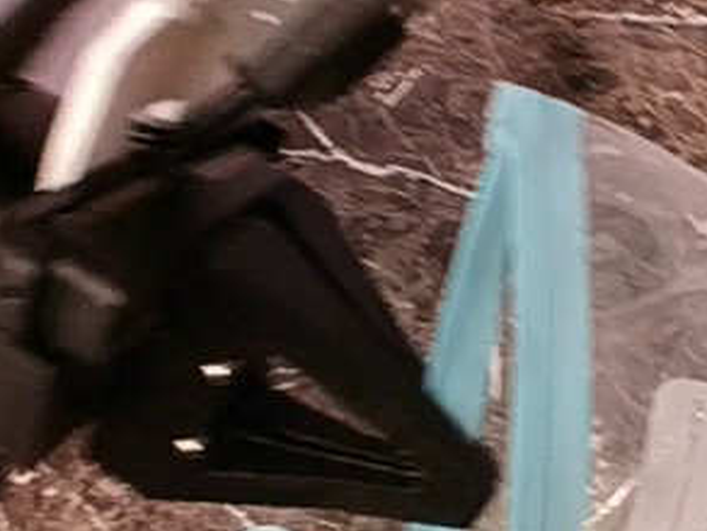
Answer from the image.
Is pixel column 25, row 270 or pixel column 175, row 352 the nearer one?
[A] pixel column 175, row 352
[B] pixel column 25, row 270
B
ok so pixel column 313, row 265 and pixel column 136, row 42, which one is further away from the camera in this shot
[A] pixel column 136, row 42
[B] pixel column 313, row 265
B
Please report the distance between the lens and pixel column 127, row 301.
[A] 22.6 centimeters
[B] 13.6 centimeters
B
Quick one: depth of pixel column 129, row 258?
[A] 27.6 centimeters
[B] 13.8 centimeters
B
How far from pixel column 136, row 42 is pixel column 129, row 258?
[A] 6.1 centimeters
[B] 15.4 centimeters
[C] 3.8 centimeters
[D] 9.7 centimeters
C
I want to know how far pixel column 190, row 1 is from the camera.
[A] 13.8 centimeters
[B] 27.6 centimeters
A
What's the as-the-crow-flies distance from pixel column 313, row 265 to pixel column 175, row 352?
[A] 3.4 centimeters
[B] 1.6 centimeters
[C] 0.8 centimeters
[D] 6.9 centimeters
A
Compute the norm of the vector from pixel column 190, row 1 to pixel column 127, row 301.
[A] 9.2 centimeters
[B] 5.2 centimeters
B
